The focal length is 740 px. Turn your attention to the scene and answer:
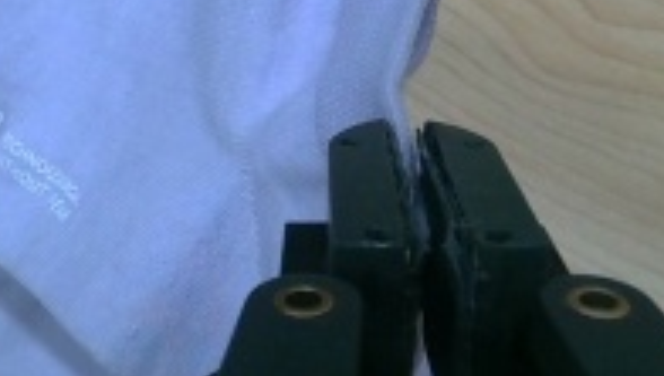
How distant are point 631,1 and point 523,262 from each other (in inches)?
6.85

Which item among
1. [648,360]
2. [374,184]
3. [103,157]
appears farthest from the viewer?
[103,157]

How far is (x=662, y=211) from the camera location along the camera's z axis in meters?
0.191

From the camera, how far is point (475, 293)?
0.075 metres

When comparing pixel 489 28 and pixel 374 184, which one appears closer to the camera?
pixel 374 184

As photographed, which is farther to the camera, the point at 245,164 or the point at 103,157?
the point at 103,157

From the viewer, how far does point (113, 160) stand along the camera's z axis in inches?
5.33

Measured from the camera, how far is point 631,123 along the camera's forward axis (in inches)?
8.00

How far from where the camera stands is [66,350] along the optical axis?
194 mm

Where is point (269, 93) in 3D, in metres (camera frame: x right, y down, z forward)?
(-0.010, -0.016, 0.120)

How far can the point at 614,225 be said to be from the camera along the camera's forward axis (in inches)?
7.55

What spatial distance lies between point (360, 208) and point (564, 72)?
0.149 m

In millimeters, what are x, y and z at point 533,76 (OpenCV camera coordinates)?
(59, -33, 214)

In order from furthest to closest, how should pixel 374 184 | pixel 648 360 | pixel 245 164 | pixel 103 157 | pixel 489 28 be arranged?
1. pixel 489 28
2. pixel 103 157
3. pixel 245 164
4. pixel 374 184
5. pixel 648 360

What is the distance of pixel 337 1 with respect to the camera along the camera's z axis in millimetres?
126

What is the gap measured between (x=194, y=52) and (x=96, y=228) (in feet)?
0.118

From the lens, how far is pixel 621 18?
218 millimetres

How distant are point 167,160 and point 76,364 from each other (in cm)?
9.0

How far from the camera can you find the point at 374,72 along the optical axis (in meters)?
0.114

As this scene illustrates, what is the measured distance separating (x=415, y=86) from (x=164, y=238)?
119 millimetres

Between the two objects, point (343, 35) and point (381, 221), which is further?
point (343, 35)

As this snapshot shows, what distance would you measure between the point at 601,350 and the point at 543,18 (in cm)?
17.7

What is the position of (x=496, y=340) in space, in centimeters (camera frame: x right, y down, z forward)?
(1.7, 1.5, 7.6)
